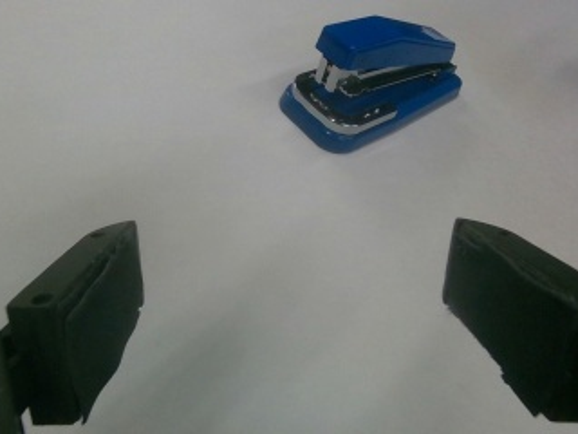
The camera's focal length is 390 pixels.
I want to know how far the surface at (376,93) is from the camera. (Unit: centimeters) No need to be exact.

The depth is 24 cm.

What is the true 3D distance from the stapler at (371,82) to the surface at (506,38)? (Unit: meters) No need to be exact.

Approximately 0.22 m.

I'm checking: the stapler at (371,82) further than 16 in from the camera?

no

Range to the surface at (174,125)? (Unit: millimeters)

It's 213 mm away.

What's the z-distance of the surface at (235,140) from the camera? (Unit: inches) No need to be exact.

Somewhere near 9 in.

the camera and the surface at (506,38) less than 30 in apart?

yes

